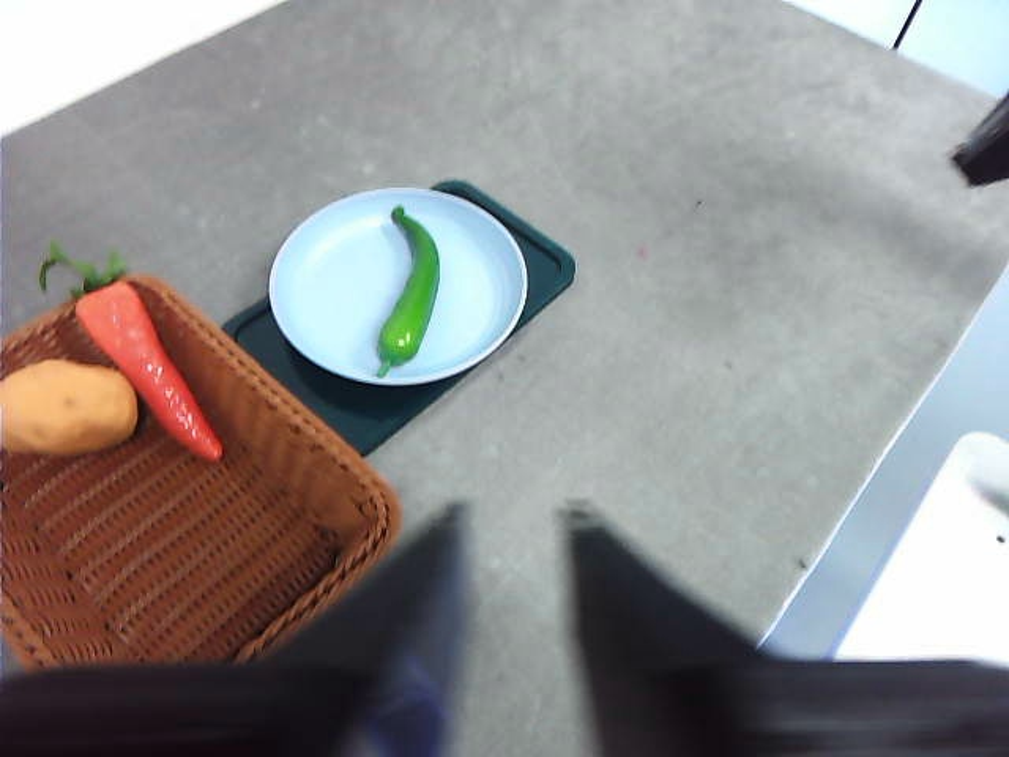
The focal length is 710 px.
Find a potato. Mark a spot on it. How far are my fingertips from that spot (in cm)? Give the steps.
Where the fingertips would meet: pixel (515, 524), depth ≈ 13.3 cm
Potato: pixel (60, 406), depth ≈ 44.7 cm
Ahead = object depth − fingertip depth = 44.7 − 13.3 = 31.4 cm
Right of the fingertips ≈ -28.3 cm
Down from the fingertips ≈ -1.0 cm
Straight-line distance = √(ahead² + right² + down²) = √(31.4² + (-28.3)² + (-1.0)²) = 42.3 cm
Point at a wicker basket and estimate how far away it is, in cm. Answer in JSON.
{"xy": [148, 552], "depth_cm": 45.4}
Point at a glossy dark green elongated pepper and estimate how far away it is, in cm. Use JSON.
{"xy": [407, 322], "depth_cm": 55.1}
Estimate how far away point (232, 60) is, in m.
0.765
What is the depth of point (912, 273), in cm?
63.5
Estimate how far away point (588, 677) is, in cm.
11.2
